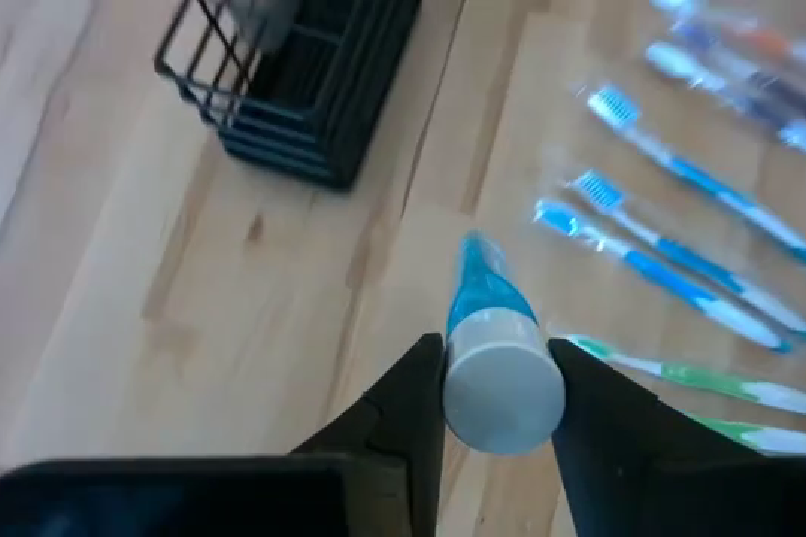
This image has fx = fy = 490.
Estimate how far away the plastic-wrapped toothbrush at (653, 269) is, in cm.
34.0
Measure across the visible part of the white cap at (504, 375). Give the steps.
True size ≈ 2.9 cm
Edge pixels: (504, 309), (504, 454)
Size in pixels = 454 − 309 = 145 px
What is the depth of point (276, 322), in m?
0.301
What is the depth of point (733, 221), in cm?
34.5
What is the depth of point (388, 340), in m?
0.307
